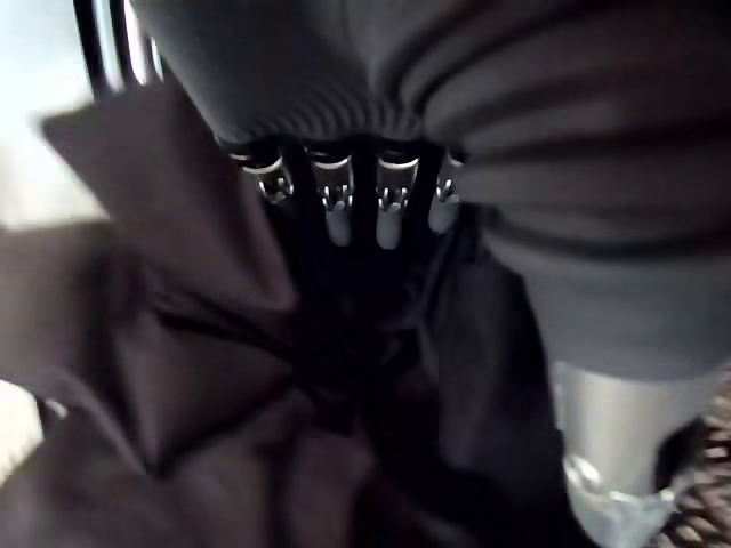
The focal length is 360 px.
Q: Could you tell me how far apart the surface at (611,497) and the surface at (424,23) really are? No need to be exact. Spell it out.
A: nine centimetres
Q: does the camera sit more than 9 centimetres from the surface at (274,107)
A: no
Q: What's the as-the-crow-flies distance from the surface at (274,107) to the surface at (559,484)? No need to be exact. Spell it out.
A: fourteen centimetres
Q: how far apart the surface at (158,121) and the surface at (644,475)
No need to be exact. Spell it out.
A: fifteen centimetres
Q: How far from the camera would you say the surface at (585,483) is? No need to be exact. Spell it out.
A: eight centimetres
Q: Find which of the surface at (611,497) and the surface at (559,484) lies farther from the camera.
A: the surface at (559,484)
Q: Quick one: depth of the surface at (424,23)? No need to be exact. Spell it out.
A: four centimetres
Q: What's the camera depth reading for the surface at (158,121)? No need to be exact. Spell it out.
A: eleven centimetres
